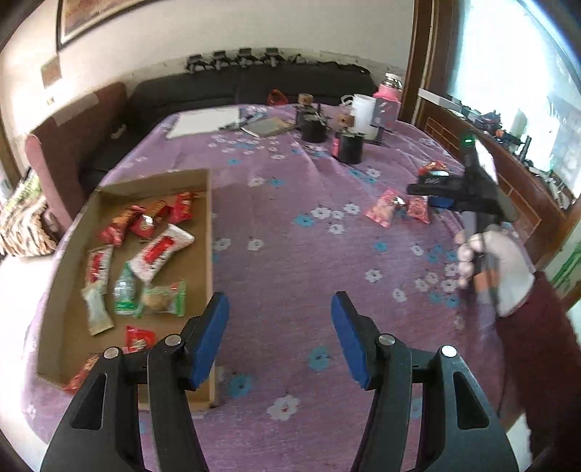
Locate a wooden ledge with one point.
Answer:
[527, 189]

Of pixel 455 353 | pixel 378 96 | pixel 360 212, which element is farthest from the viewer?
pixel 378 96

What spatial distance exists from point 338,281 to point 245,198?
0.578 ft

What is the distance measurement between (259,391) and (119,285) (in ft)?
0.563

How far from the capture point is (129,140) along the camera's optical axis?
114.1 centimetres

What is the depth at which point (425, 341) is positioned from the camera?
0.180 metres

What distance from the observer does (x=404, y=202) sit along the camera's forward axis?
0.326 metres

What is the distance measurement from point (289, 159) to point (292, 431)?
398mm

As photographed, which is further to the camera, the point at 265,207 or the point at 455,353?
the point at 265,207

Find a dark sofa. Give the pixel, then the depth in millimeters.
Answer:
[236,87], 1218 millimeters

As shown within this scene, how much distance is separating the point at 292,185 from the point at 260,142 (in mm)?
185

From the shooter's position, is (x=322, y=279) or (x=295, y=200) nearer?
(x=322, y=279)

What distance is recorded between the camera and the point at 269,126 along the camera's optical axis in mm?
508

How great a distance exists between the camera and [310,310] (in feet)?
0.682

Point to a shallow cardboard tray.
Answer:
(62, 291)

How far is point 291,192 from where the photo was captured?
33.0 centimetres

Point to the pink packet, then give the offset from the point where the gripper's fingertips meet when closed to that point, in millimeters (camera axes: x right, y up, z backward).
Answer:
(383, 211), offset (149, 74, -165)

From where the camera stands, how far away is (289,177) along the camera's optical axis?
0.357 m

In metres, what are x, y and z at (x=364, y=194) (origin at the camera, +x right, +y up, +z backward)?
(0.136, 0.071, -0.338)

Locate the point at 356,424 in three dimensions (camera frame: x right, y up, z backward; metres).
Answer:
(0.064, -0.155, -0.130)

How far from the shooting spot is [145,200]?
12.00 inches
